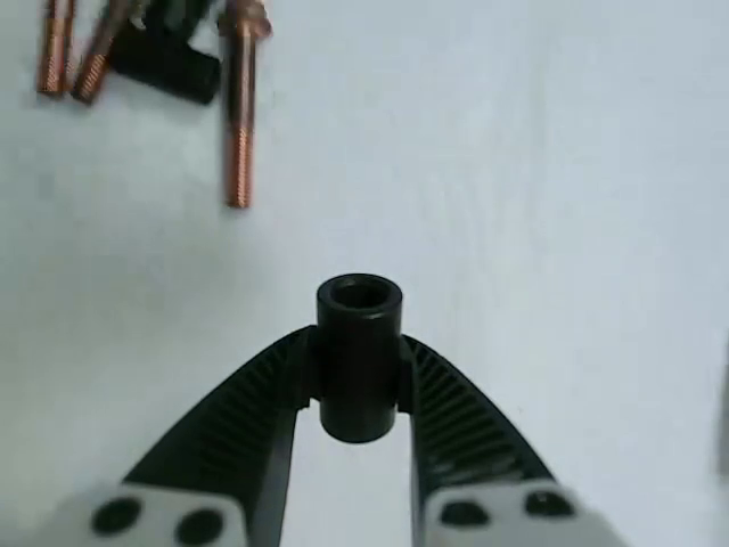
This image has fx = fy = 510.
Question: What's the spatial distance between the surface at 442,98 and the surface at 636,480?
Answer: 17.7 cm

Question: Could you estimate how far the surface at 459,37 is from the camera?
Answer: 21.4 cm

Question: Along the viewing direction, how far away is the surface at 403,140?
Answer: 20.8 cm

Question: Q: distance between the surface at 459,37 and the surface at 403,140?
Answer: 5.1 cm

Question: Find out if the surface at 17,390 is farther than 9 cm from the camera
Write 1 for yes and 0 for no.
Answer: 1

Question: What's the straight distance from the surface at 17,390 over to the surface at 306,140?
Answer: 13.7 cm

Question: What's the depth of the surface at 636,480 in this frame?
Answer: 21.3 cm

